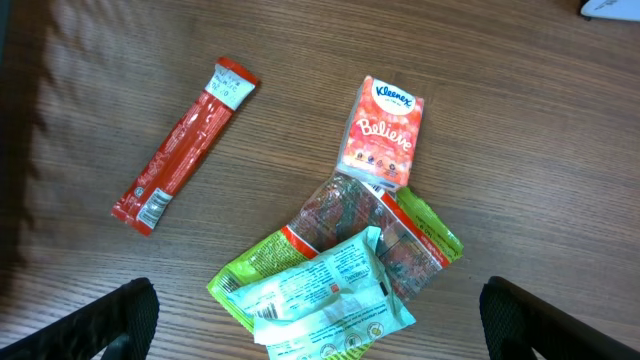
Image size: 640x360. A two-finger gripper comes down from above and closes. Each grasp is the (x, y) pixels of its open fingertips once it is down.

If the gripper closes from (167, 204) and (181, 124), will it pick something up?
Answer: No

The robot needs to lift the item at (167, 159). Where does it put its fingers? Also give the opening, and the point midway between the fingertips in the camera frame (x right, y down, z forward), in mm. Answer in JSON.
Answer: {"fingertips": [[157, 127], [215, 167]], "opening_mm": 53, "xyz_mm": [-106, -26, 254]}

